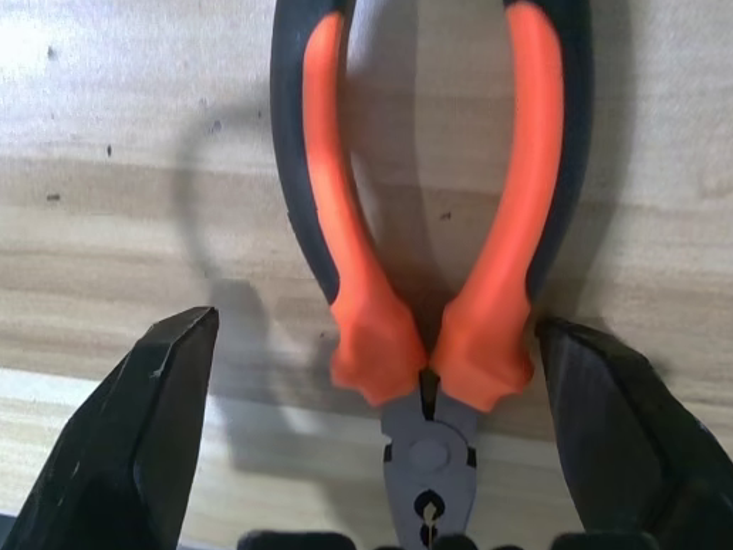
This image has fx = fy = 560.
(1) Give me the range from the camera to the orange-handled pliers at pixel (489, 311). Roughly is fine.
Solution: Around 4 in.
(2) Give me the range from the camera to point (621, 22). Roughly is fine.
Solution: Around 4 in.
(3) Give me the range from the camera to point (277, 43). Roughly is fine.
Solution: Around 4 in.
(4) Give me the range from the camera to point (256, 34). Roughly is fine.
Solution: Around 4 in.
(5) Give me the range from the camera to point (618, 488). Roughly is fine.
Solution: Around 4 in.
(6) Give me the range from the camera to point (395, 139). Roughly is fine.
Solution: Around 5 in.
